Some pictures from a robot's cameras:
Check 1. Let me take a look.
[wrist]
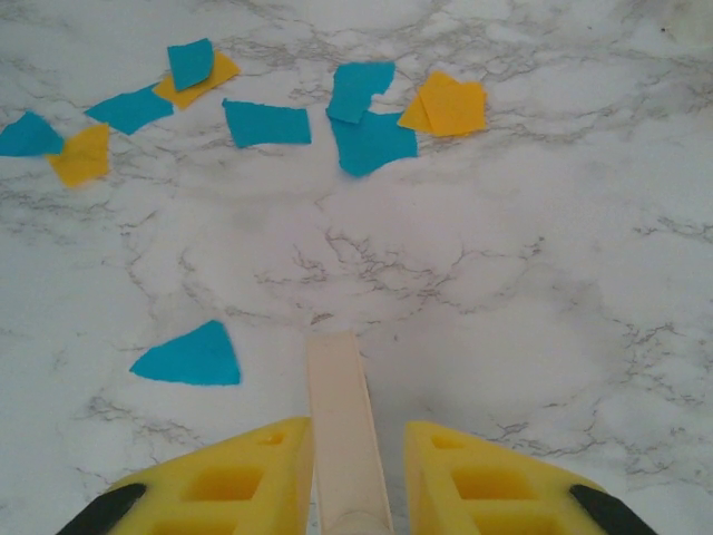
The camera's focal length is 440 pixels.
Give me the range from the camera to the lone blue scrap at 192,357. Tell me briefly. Roughly 11 inches from the viewpoint.
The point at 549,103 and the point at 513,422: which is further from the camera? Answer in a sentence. The point at 549,103 sits farther back.
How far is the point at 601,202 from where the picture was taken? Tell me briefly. Roughly 12 inches from the viewpoint.
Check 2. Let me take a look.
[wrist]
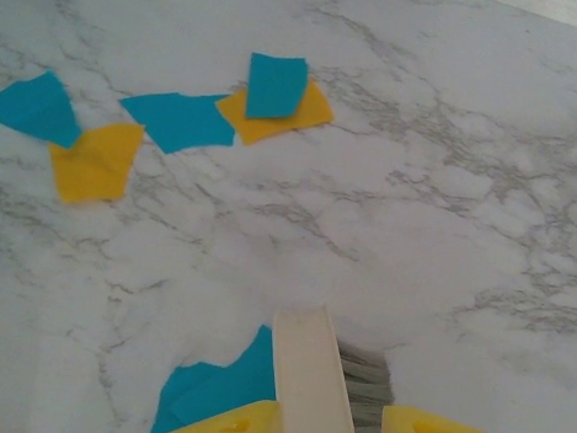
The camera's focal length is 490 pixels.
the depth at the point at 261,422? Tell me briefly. 3 inches from the camera.
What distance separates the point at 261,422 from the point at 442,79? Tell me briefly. Around 12 inches.
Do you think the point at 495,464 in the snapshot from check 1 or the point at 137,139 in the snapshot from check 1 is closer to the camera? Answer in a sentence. It's the point at 495,464 in the snapshot from check 1.
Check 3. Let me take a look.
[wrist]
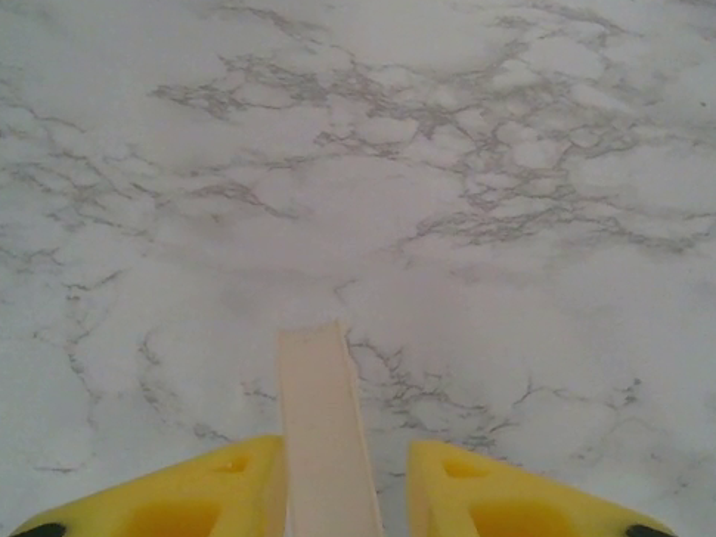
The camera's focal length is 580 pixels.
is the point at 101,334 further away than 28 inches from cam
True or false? false
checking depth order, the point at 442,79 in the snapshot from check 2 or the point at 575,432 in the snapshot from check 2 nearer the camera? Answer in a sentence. The point at 575,432 in the snapshot from check 2 is nearer.
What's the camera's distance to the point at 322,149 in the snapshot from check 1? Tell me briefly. 13 inches or so.
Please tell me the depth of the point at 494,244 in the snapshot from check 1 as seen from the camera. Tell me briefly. About 12 inches from the camera.
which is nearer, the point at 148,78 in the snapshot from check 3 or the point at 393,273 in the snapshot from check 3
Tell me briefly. the point at 393,273 in the snapshot from check 3
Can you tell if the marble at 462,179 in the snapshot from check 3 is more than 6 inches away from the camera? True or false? true
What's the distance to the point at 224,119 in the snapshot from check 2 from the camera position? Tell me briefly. 12 inches or so.
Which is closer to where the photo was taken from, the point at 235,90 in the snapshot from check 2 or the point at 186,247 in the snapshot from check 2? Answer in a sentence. That would be the point at 186,247 in the snapshot from check 2.
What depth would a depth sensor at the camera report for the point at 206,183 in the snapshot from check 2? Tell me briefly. Estimated at 11 inches.
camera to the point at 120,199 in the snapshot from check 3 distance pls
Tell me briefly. Looks like 13 inches.
